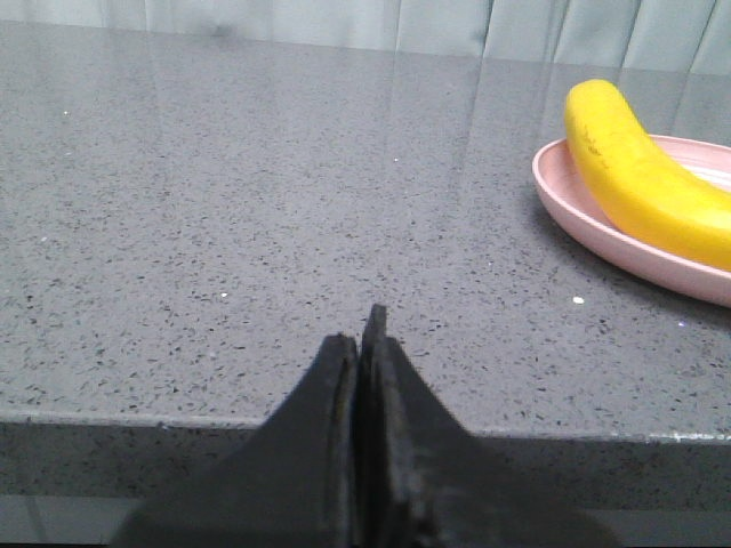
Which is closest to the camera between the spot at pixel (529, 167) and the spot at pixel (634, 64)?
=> spot at pixel (529, 167)
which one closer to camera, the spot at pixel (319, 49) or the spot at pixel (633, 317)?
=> spot at pixel (633, 317)
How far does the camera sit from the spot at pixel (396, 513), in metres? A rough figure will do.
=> 0.07
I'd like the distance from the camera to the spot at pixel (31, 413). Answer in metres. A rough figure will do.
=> 0.18
